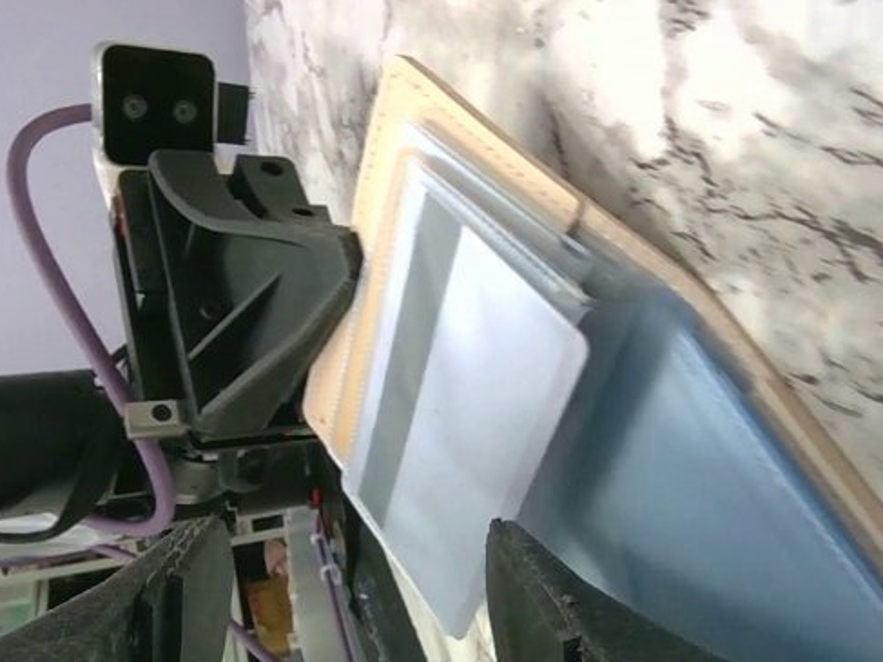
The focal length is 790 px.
If the light blue card at pixel [717, 501] and the whitish credit card at pixel [463, 401] swapped places, which one would move leftward in the picture, the whitish credit card at pixel [463, 401] or the light blue card at pixel [717, 501]?
The light blue card
To crop away whatever lies beyond the whitish credit card at pixel [463, 401], on the side opposite the light blue card at pixel [717, 501], which edge of the image would you trim, left or right?
Left
